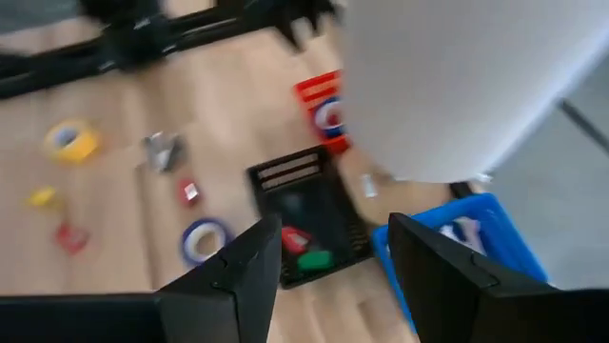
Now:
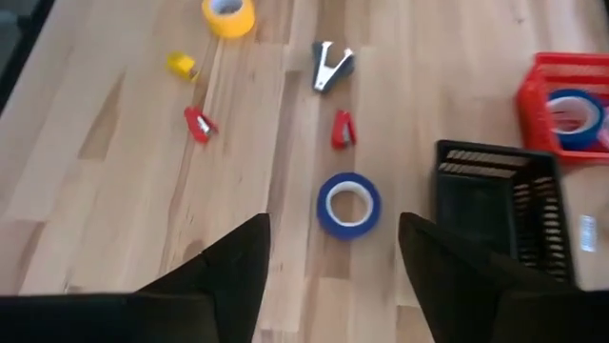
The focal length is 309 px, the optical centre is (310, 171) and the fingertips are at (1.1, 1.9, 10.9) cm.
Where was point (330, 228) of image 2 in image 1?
[197, 263]
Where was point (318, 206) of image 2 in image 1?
[182, 253]
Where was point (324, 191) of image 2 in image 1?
[183, 241]
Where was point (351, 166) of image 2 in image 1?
[203, 213]
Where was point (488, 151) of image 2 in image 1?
[283, 161]
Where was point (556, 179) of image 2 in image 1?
[330, 160]
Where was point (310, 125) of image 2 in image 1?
[165, 198]
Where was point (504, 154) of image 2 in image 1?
[297, 158]
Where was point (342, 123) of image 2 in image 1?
[184, 187]
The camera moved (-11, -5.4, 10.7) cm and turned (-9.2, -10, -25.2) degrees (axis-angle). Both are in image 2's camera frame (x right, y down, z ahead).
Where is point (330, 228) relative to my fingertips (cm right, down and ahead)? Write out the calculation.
Match in image 1: (197, 263)
Lens distortion: small
With the camera's turn undone = (197, 263) rotated by (9.2, 10, 25.2) degrees = (240, 168)
Parallax in x = 240 - 330 = -90 px
Pixels from centre = 240 - 310 = -70 px
Depth = (focal length * move right - pixels from centre * move ahead) / parallax = (309 * (-11) - (-70) * 10.7) / (-90) = (-3399 - (-749)) / (-90) = -2650 / (-90) = 29.4 cm
Right of the camera = (x - centre x) * depth / focal length = (330 - 310) * 29.4 / 309 = 1.9 cm
Down from the camera = (y - centre y) * depth / focal length = (228 - 171) * 29.4 / 309 = 5.4 cm
From the fingertips = (right, down, depth) - fingertips = (1.9, 5.4, 29.4) - (1.1, 1.9, 10.9) = (0.8, 3.5, 18.5) cm
Would closing now pinch that exact spot? no
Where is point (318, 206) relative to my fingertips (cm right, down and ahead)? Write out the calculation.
Match in image 1: (182, 253)
Lens distortion: small
With the camera's turn undone = (182, 253) rotated by (9.2, 10, 25.2) degrees = (231, 154)
Parallax in x = 231 - 318 = -87 px
Pixels from centre = 231 - 310 = -79 px
Depth = (focal length * move right - pixels from centre * move ahead) / parallax = (309 * (-11) - (-79) * 10.7) / (-87) = (-3399 - (-845.3)) / (-87) = -2553.7 / (-87) = 29.4 cm
Right of the camera = (x - centre x) * depth / focal length = (318 - 310) * 29.4 / 309 = 0.8 cm
Down from the camera = (y - centre y) * depth / focal length = (206 - 171) * 29.4 / 309 = 3.3 cm
From the fingertips = (right, down, depth) - fingertips = (0.8, 3.3, 29.4) - (1.1, 1.9, 10.9) = (-0.3, 1.4, 18.5) cm
Would closing now pinch that exact spot? no
